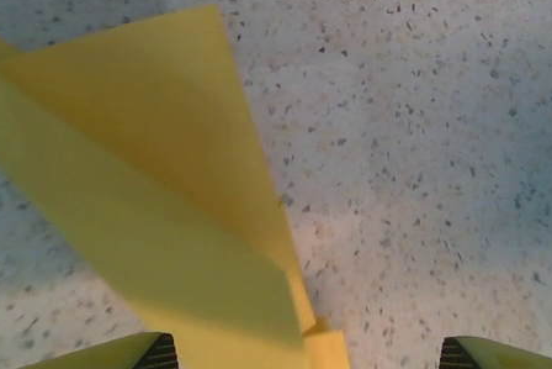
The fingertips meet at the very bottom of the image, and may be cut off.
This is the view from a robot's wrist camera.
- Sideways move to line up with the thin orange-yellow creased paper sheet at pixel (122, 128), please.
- Taken left-right from the claw, the thin orange-yellow creased paper sheet at pixel (122, 128) is located 5.0 cm left.
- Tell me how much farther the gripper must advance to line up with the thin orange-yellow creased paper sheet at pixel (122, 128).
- Moving straight along its axis, the tool tip reaches the level of the thin orange-yellow creased paper sheet at pixel (122, 128) after 5.2 cm.
